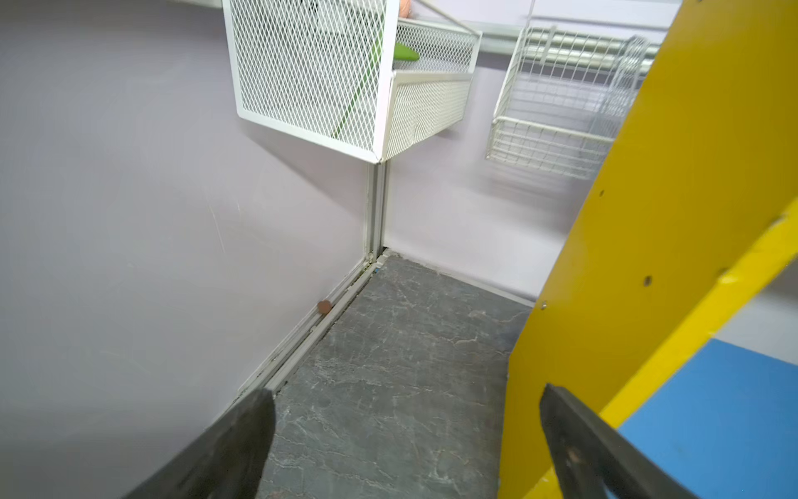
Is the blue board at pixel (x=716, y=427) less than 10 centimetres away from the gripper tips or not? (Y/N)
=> N.
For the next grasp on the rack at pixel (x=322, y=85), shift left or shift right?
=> Pretty sure it's left.
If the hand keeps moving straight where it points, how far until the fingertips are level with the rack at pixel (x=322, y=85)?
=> About 16.7 centimetres along the axis.
